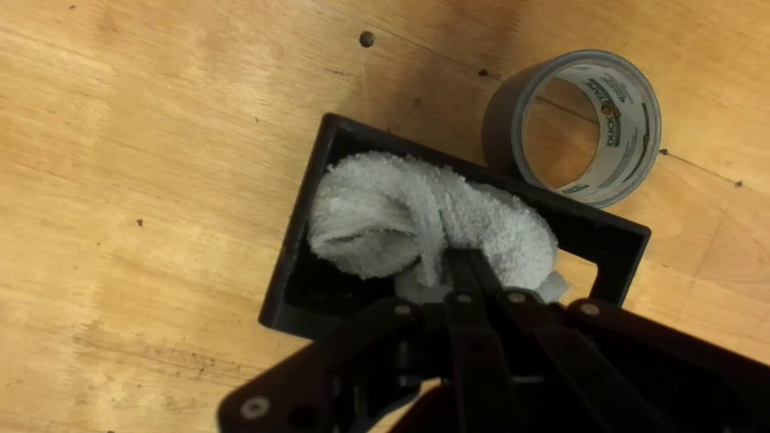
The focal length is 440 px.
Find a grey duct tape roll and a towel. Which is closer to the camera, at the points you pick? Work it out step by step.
Grey duct tape roll: pixel (616, 88), depth ≈ 26.6 cm
Towel: pixel (399, 209), depth ≈ 17.4 cm
Depths: 17.4 < 26.6
Closer: towel
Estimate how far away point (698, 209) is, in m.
0.32
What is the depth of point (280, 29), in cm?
26.4
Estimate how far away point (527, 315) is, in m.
0.12
